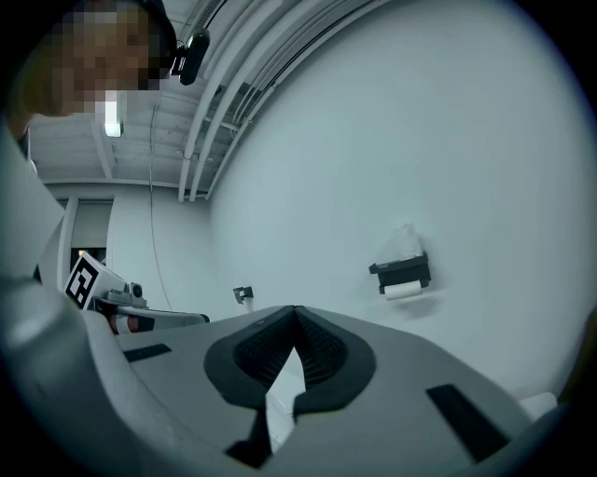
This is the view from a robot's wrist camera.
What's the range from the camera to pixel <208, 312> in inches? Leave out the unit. 65.8
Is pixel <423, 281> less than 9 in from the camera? No
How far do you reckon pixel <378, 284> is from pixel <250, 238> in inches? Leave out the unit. 38.0
